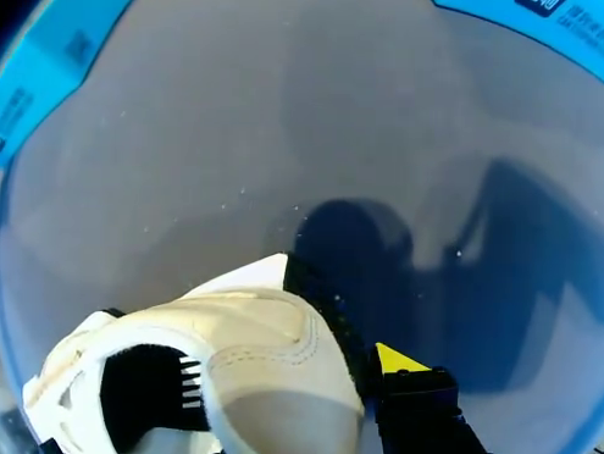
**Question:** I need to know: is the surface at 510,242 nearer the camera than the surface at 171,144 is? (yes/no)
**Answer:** yes

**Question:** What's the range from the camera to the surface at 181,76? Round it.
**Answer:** 17 centimetres

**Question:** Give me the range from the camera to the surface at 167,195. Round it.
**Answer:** 16 centimetres

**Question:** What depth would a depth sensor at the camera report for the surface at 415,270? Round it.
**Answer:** 14 centimetres

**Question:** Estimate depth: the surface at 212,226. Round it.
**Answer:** 15 centimetres

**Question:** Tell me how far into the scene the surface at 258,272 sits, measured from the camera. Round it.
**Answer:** 12 centimetres

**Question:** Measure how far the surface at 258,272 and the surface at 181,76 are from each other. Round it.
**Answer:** 18 centimetres

